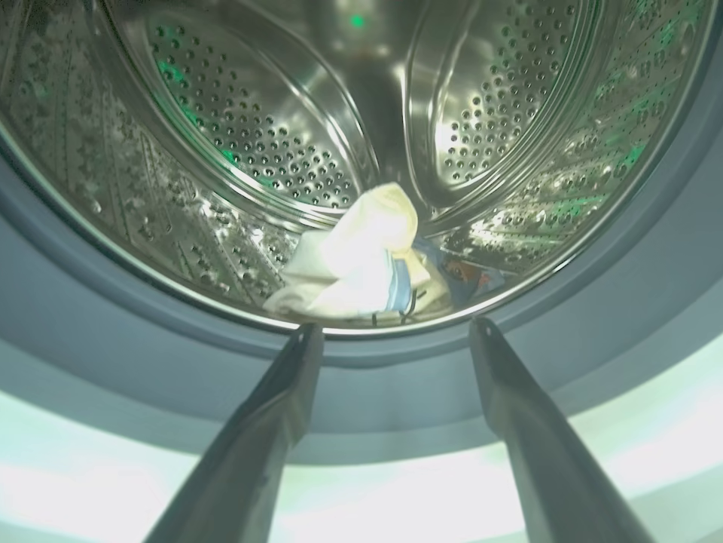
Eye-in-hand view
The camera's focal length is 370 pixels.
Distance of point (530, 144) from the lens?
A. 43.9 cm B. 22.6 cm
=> A
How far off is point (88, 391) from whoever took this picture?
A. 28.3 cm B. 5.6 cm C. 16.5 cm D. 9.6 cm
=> C
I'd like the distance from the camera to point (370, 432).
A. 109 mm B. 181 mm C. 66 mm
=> B
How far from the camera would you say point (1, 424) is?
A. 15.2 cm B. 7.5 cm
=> A
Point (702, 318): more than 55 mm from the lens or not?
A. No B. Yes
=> B
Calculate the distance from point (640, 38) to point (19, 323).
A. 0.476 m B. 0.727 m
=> A
